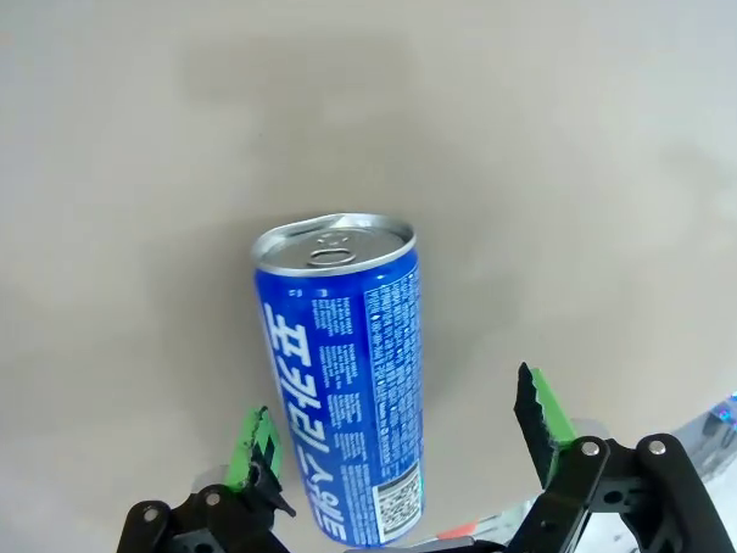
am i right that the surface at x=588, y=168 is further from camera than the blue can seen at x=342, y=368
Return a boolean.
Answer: True
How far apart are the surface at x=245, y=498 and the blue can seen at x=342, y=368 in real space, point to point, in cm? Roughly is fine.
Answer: Approx. 5 centimeters
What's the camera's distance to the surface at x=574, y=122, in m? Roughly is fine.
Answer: Approx. 0.17 meters
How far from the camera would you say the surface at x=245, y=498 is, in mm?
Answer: Approx. 97 millimeters
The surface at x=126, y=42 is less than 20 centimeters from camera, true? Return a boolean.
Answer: True
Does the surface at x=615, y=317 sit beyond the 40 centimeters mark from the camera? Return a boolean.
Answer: False
